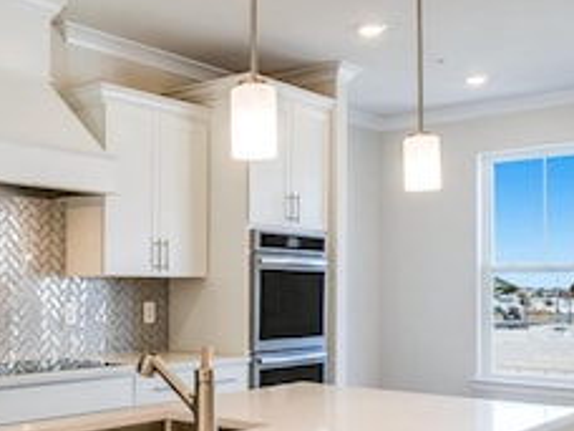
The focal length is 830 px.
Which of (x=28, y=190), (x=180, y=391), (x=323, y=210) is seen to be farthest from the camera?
(x=323, y=210)

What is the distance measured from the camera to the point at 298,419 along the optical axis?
238 centimetres

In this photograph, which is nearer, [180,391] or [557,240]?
[180,391]

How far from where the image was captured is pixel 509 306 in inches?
253

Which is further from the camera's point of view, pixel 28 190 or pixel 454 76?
pixel 454 76

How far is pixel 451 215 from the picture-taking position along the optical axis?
660 cm

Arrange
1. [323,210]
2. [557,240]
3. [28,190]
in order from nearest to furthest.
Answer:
[28,190] < [323,210] < [557,240]

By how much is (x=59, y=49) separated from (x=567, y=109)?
143 inches

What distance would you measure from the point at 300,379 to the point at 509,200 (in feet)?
8.34

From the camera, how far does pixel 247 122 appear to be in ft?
7.25

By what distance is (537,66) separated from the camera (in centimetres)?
552

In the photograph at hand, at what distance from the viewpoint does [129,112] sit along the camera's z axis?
4.21m

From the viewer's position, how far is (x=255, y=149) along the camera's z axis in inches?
88.4

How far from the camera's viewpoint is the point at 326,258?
199 inches

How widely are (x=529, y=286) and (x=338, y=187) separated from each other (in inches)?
79.4

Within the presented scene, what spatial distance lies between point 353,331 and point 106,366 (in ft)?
10.2

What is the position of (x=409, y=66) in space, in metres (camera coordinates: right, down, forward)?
(0.70, -0.88, 5.44)

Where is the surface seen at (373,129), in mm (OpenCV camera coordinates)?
(647, -651, 6962)

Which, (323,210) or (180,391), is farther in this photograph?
(323,210)

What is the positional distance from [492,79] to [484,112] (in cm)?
72

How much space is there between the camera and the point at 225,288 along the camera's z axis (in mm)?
4556

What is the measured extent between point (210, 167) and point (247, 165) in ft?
0.91

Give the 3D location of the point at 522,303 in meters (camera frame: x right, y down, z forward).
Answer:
(1.67, 0.67, 6.38)
